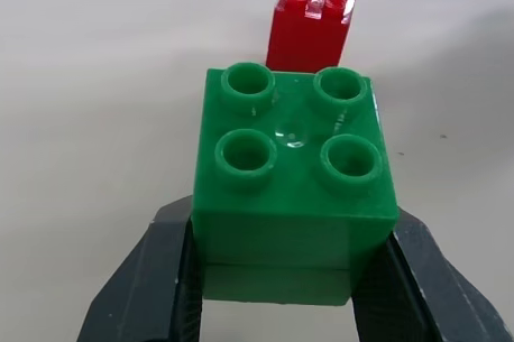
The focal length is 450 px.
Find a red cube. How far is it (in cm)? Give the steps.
Position in the image: (311, 21)
Opposite edges: (273, 19), (345, 34)
Span in pixels = √((345 − 273)² + (34 − 19)²) = 74 px
Actual span ≈ 3.1 cm
Depth = focal length × actual span ÷ span in pixels = 450 × 3.1 ÷ 74 = 18.9 cm
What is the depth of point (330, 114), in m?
0.081
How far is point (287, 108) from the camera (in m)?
0.084
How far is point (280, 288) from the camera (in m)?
0.088
